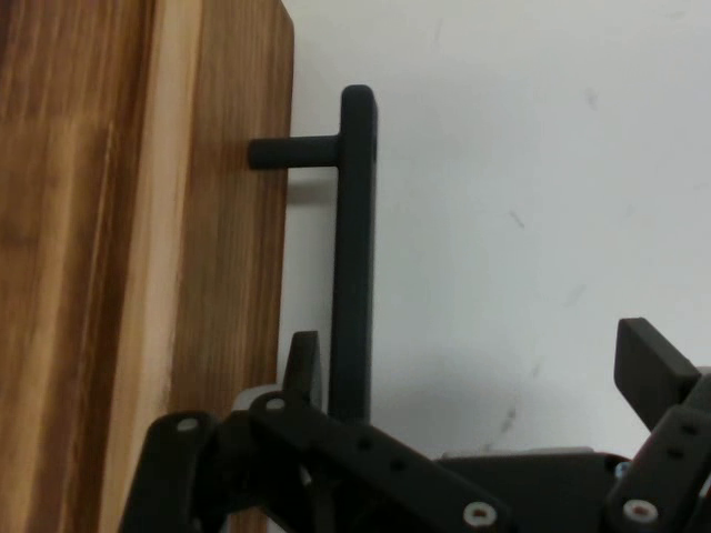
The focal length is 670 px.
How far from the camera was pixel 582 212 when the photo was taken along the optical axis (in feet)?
1.030

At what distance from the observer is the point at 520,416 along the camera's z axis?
0.979 ft

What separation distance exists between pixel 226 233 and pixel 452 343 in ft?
0.387

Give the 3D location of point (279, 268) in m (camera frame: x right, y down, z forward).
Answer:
(-0.038, 0.001, 0.335)

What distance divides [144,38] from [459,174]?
15.9 centimetres

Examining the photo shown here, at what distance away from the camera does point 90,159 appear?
24.4 centimetres

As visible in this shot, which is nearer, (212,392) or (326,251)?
(212,392)

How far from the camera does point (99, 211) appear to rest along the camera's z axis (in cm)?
23.8

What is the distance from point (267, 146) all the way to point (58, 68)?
8.5cm

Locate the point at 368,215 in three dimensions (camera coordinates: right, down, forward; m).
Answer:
(0.005, -0.020, 0.267)

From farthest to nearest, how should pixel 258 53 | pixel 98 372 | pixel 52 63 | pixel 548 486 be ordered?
1. pixel 258 53
2. pixel 52 63
3. pixel 98 372
4. pixel 548 486

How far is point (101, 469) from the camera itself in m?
0.215

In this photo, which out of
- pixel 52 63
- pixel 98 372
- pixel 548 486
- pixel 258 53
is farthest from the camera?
pixel 258 53

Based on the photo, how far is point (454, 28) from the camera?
1.163ft

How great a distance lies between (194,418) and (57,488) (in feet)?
0.378

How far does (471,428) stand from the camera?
302mm

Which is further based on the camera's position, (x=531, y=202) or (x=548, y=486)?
(x=531, y=202)

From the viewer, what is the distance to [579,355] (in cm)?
29.8

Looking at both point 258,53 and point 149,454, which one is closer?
point 149,454

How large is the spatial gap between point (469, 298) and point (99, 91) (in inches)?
7.14

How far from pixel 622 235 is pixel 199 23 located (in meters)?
0.202

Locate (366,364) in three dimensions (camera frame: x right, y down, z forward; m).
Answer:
(0.004, 0.037, 0.252)

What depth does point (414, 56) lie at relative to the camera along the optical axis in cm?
35.6
